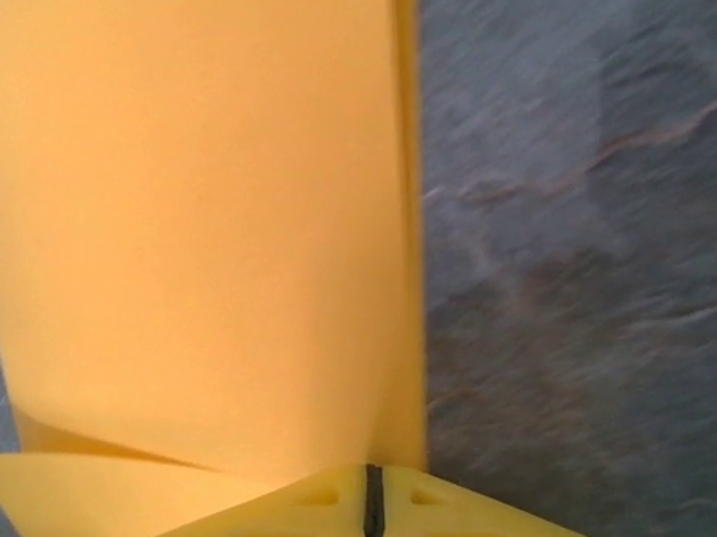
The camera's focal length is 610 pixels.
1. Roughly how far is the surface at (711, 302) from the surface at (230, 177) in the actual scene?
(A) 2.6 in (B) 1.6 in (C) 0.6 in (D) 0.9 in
(A)
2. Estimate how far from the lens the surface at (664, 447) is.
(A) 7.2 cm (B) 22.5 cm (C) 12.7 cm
(A)
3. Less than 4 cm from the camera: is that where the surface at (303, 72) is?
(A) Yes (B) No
(B)
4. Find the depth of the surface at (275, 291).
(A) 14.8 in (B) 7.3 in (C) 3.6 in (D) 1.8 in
(C)
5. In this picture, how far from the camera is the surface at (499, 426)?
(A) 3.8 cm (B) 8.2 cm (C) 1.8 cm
(B)
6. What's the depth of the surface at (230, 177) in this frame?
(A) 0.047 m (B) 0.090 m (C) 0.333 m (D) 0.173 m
(B)
